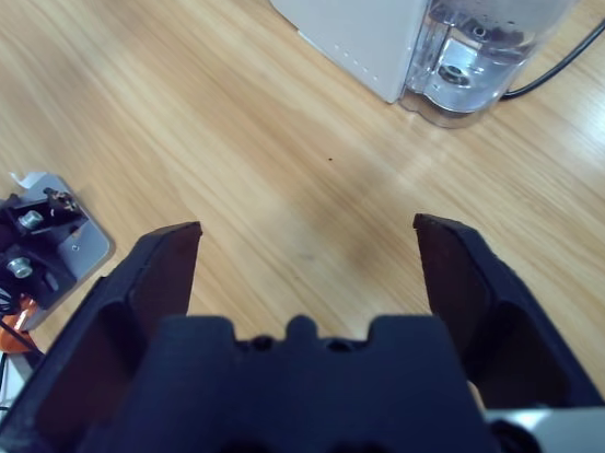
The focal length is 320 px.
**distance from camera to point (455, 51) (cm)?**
22.3 centimetres.

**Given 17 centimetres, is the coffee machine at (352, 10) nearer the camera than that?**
No.

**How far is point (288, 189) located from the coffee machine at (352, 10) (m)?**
0.145 metres.

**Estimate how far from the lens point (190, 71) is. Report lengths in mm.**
335 millimetres.

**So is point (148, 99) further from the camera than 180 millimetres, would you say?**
Yes.

